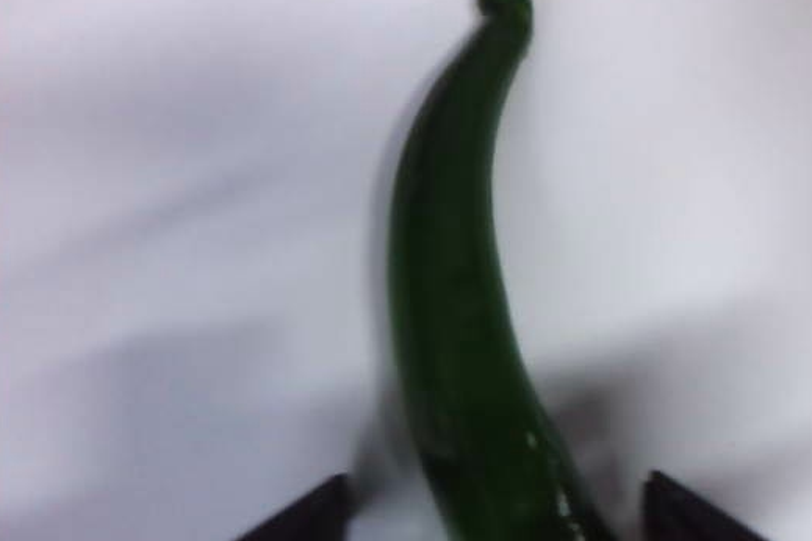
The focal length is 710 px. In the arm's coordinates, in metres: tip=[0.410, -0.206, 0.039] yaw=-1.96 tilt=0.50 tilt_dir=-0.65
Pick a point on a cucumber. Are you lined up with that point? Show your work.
Cucumber: at (493, 449)
Going straight down, the gripper lands at: (496, 497)
Error right in the picture ≈ -0.003 m
Error up in the picture ≈ 0.010 m
Picture right, in the arm's axes = (cos(yaw), sin(yaw)) = (cos(-1.96), sin(-1.96)) = (-0.379, -0.925)
Picture up, in the arm's axes = (-sin(yaw), cos(yaw)) = (0.925, -0.379)
Move = error right · picture right + error up · picture up = -0.003 · (-0.379, -0.925) + 0.010 · (0.925, -0.379) = (0.010, -0.001) m
New position = tip + move = (0.410, -0.206) + (0.010, -0.001) = (0.420, -0.207) m
Distance to move = √(0.010² + (-0.001)²) = 0.010 m
Lined up (within 0.02 m)? 0.010 < 0.02, so yes
